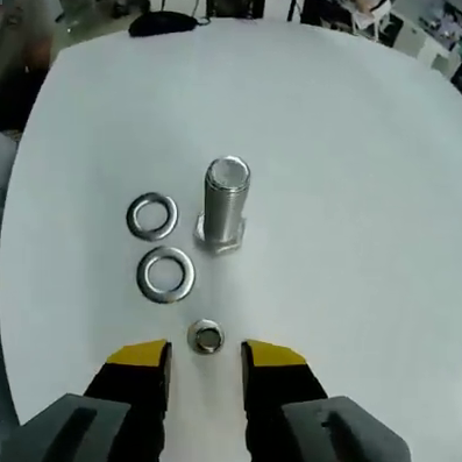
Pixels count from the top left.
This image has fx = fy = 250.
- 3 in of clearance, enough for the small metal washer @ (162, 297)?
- yes
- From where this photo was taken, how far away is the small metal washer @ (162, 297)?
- 14.1 cm
